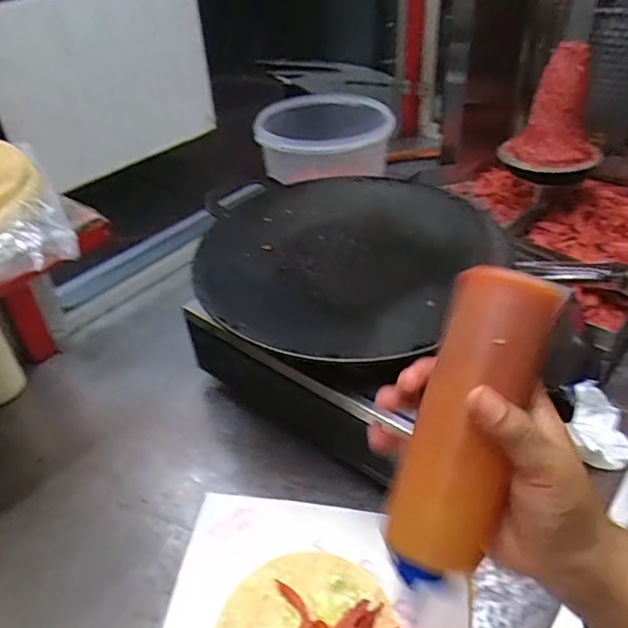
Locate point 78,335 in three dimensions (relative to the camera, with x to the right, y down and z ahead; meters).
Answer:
(-0.332, 0.030, 0.816)

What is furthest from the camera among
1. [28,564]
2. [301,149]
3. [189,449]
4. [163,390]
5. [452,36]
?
[452,36]

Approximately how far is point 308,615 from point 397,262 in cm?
36.2

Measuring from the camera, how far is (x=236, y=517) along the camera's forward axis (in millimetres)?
565

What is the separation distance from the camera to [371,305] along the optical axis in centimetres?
59.4

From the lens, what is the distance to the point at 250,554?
0.539 m

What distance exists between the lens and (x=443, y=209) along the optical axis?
689mm

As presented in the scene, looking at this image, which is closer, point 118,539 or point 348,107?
point 118,539

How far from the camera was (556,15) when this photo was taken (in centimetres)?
88.0

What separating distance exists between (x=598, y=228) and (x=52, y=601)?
825 millimetres

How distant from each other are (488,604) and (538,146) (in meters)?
0.586

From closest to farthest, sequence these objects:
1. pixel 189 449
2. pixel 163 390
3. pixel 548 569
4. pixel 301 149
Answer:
pixel 548 569 < pixel 189 449 < pixel 163 390 < pixel 301 149

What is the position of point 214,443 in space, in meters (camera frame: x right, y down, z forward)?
(-0.112, 0.145, 0.649)

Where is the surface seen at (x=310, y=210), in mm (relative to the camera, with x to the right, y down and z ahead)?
(-5, -129, 724)

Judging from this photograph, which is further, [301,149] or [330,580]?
[301,149]

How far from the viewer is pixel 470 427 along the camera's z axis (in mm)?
311

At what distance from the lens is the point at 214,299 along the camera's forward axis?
0.572 meters

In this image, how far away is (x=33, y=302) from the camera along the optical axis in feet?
2.475

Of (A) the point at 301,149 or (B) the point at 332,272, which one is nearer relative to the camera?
(B) the point at 332,272

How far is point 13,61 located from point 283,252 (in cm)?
35.8

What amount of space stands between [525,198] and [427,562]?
745mm

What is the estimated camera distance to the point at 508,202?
3.119 ft

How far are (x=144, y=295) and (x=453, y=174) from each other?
56.6cm
